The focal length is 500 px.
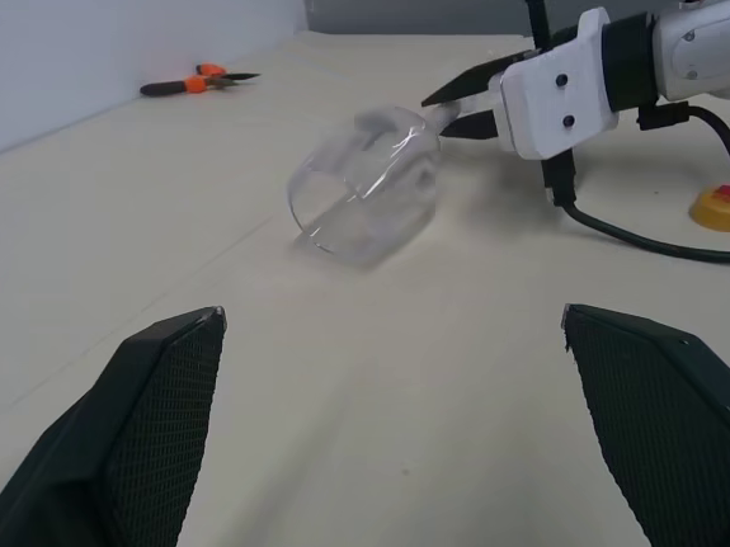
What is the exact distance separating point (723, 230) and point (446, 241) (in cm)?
14.5

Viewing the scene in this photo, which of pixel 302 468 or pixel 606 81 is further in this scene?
pixel 606 81

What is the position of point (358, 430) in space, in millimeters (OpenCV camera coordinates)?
(-2, 61, 192)

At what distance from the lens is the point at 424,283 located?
26.2 cm

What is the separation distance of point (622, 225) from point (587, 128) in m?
0.06

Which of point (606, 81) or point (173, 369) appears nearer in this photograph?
point (173, 369)

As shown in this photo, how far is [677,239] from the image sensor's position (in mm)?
265

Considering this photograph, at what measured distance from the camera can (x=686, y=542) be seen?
0.224 ft

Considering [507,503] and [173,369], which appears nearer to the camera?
[173,369]

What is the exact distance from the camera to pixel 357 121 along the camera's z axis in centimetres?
27.5

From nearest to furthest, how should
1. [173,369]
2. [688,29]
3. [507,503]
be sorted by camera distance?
[173,369] → [507,503] → [688,29]

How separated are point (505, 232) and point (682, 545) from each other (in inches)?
9.05

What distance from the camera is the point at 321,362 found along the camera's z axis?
223 millimetres

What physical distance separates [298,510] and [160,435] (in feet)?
0.38

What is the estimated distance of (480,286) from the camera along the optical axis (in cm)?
25.4

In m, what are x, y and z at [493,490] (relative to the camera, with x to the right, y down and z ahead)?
(0.043, 0.073, 0.166)

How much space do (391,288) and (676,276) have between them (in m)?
0.14

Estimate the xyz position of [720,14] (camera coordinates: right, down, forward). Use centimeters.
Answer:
(16.1, -11.8, 22.8)

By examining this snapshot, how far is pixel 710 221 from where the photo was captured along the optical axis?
0.27 metres

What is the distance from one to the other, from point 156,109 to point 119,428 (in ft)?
1.96

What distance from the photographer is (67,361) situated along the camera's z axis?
0.24 meters

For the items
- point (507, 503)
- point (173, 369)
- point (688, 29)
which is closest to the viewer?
point (173, 369)

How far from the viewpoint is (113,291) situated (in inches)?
11.29
